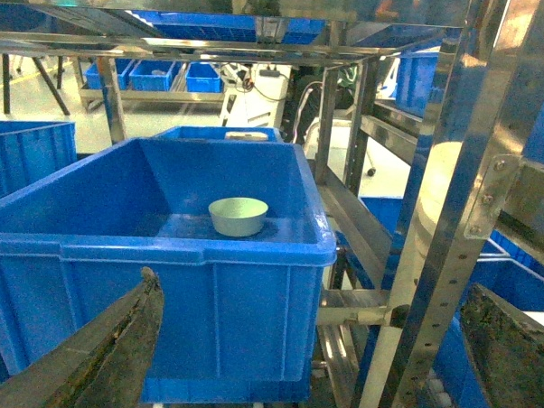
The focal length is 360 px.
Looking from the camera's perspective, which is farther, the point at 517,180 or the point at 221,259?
the point at 517,180

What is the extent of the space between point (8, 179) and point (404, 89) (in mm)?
1107

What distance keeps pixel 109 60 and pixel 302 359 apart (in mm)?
991

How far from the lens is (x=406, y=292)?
0.520 meters

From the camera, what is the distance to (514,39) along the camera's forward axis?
1.242ft

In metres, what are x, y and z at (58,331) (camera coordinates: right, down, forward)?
(-0.207, 0.124, 0.351)

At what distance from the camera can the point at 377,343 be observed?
1.893ft

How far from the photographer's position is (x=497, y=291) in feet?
3.363

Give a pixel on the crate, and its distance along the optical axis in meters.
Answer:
[211,283], 0.326 meters

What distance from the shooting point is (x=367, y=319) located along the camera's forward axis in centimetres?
53.6

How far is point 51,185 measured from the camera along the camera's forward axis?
18.06 inches

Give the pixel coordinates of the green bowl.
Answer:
(239, 216)

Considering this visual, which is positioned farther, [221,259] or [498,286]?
[498,286]

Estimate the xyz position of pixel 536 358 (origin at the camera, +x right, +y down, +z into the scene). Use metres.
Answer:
(0.055, 0.032, 0.072)

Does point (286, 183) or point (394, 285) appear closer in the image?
point (394, 285)

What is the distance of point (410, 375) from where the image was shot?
67.5 cm

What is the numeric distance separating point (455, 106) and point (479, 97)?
3.2cm

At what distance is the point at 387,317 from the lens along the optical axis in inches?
21.24

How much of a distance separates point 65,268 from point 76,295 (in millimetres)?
32
